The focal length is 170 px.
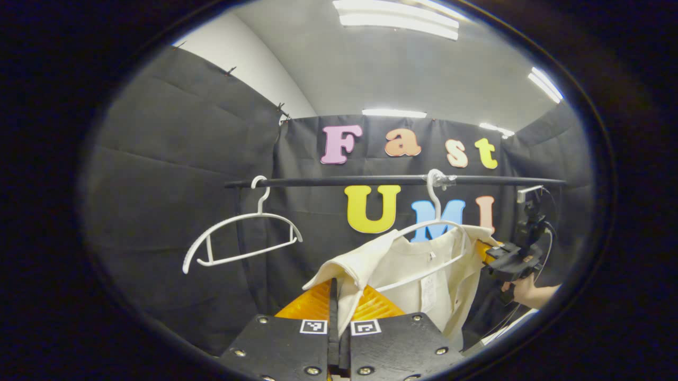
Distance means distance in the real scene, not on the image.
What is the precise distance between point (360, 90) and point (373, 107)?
0.452m

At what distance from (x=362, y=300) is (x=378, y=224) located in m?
0.863

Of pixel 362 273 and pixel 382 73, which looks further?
pixel 382 73

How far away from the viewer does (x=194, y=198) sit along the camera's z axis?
0.568 m

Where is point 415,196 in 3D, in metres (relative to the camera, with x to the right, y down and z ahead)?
(0.458, 0.017, 0.931)

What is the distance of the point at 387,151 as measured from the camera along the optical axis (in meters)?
1.047

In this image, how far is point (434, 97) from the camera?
1923 mm

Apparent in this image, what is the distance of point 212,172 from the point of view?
0.677 metres

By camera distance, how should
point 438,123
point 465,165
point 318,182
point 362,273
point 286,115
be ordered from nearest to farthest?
point 362,273
point 318,182
point 465,165
point 438,123
point 286,115

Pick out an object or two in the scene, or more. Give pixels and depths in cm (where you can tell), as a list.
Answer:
- cream shirt (402, 260): 19.3 cm
- empty hanger (241, 241)
- black rail (392, 181): 28.7 cm
- white hanger (438, 224)

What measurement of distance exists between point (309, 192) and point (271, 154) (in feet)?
1.522

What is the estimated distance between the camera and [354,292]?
0.103 m

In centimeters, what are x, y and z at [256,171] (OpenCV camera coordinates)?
(-52.5, -16.2, 98.4)

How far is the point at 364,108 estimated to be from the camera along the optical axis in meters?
2.587

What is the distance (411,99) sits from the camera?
211.1 cm

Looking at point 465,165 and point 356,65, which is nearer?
point 465,165

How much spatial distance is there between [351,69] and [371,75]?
296 mm

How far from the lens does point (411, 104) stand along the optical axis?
2.229 meters
